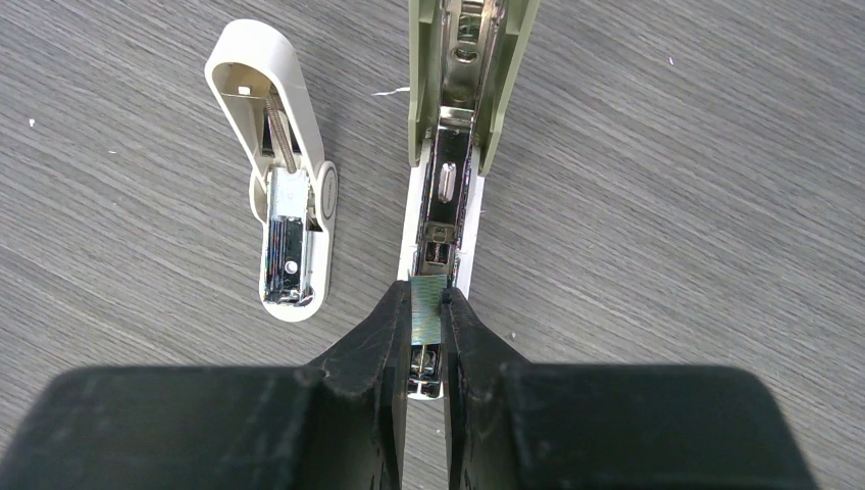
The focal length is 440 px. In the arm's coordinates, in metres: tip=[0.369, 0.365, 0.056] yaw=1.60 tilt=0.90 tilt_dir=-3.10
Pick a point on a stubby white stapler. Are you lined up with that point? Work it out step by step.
Stubby white stapler: at (253, 74)
Going straight down, the gripper lands at: (429, 287)
Offset right in the picture ≈ -0.047 m
Offset up in the picture ≈ 0.064 m
Picture right, in the arm's axes = (cos(yaw), sin(yaw)) = (cos(1.60), sin(1.60)) = (-0.029, 1.000)
Picture up, in the arm's axes = (-sin(yaw), cos(yaw)) = (-1.000, -0.029)
Move = offset right × picture right + offset up × picture up = -0.047 × (-0.029, 1.000) + 0.064 × (-1.000, -0.029) = (-0.063, -0.049) m
Target = tip + move = (0.369, 0.365) + (-0.063, -0.049) = (0.306, 0.316) m
Distance to move = √((-0.063)² + (-0.049)²) = 0.080 m
Lined up (within 0.02 m)? 0.080 ≥ 0.02, so no
